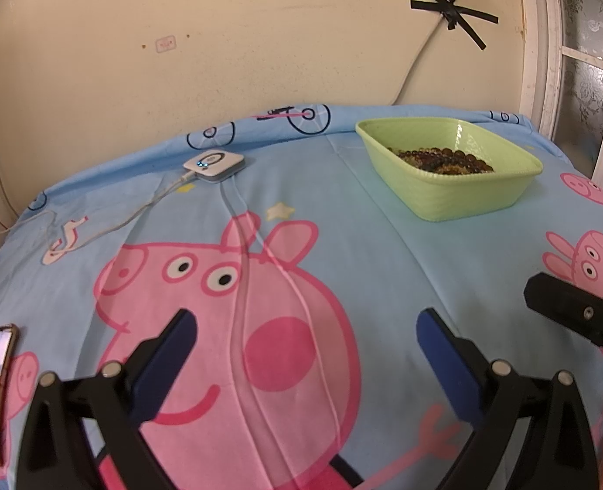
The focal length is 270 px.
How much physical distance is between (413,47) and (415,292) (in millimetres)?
444

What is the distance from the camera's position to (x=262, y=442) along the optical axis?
0.347ft

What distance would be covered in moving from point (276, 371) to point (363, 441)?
0.200 ft

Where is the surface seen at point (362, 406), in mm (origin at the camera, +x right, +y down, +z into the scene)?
(31, 82, 116)

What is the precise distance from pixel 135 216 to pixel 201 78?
0.244 m

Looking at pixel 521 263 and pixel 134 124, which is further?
pixel 134 124

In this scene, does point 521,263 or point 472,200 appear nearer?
point 521,263

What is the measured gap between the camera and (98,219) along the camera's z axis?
29.9cm

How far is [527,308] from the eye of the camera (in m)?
0.135

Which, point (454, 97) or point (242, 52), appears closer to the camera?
point (242, 52)

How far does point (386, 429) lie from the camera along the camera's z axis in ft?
0.342

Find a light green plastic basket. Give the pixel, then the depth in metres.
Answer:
[468, 200], 0.193 metres

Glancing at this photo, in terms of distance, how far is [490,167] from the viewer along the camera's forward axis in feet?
0.840

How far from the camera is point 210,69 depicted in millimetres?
343

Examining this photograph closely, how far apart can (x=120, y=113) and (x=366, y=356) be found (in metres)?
0.501

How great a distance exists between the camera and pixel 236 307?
0.173 meters

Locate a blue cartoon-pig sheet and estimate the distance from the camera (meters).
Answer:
[389, 270], 0.183 meters

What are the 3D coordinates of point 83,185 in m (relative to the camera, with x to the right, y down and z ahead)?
(-0.421, -0.112, 0.382)

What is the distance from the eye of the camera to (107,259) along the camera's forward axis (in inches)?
8.93
